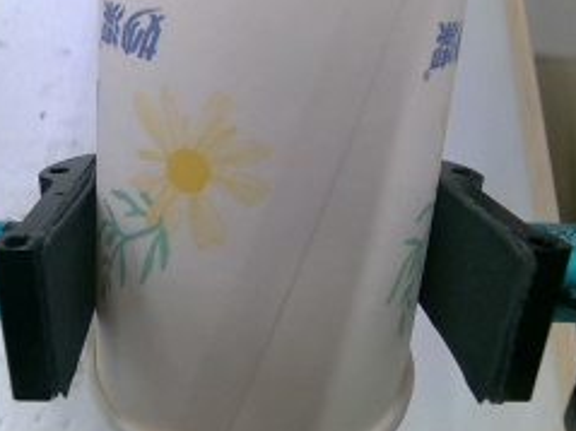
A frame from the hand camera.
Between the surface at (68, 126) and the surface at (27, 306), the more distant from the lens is the surface at (68, 126).
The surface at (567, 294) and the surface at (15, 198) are 19.7 centimetres apart.
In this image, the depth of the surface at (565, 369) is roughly 19.5 centimetres.
